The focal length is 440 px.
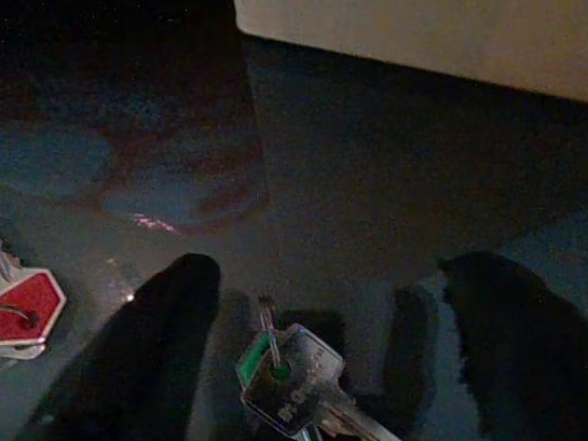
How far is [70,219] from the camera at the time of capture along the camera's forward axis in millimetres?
149

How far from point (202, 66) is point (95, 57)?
1.56 inches

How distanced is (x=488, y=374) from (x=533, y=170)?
9.9 centimetres

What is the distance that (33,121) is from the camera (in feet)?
0.518

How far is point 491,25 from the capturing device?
10.4 cm

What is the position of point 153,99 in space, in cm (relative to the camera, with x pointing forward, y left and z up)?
(15.9, 5.0, 4.3)

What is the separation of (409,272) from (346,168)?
1.64 inches

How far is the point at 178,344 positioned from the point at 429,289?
94mm

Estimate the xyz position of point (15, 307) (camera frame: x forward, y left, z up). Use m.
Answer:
(0.134, 0.084, -0.027)

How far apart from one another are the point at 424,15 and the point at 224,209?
8.4cm

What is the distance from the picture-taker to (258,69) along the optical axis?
0.160 metres

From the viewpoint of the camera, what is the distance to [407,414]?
13.3 centimetres

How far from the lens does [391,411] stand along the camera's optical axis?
13.3 centimetres

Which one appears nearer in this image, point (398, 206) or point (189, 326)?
point (189, 326)

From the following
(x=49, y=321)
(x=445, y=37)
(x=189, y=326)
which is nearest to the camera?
(x=189, y=326)

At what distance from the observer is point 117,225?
5.84 inches

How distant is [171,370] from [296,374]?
0.062m

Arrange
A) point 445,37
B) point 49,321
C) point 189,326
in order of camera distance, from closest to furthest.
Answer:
point 189,326
point 445,37
point 49,321

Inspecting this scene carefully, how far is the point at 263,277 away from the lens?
14.3 cm

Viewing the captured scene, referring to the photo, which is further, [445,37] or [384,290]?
[384,290]

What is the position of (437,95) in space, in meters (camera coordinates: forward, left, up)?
(0.156, -0.051, 0.045)

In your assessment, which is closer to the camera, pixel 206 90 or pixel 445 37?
pixel 445 37

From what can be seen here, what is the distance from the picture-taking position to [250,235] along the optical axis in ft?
0.482
